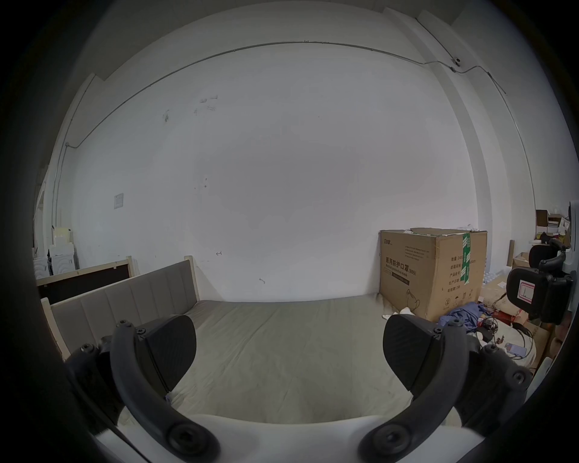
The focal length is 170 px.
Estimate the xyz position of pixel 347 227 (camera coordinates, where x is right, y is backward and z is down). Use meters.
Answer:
(0.424, -1.215, -0.032)

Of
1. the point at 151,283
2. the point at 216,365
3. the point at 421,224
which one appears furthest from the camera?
the point at 421,224

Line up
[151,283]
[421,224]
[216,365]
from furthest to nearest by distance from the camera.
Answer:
[421,224] > [151,283] > [216,365]

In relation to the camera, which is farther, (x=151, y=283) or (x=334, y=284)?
(x=334, y=284)

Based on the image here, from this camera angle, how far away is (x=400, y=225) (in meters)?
1.19

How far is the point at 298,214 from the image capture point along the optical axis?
122.6cm

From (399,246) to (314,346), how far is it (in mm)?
769

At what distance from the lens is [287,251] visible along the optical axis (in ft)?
4.07

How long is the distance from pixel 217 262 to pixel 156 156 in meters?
1.25

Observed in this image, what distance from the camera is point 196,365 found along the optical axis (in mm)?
518

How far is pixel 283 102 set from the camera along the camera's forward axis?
1.19 m

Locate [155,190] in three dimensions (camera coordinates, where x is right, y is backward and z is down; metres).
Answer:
(-1.277, -1.266, -0.391)

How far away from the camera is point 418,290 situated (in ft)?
2.34

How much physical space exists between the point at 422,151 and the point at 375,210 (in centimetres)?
79.9

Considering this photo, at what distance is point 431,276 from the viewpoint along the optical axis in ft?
2.03

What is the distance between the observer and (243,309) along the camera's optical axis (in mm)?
1118

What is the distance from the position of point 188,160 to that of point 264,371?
1590mm

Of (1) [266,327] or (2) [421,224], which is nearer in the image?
(1) [266,327]

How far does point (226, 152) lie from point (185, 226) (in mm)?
707

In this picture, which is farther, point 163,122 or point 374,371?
point 163,122

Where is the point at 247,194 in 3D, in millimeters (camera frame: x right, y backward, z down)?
(-321, -1235, -284)

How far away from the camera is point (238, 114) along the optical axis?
120.8 cm

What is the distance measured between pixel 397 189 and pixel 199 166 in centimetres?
164.2
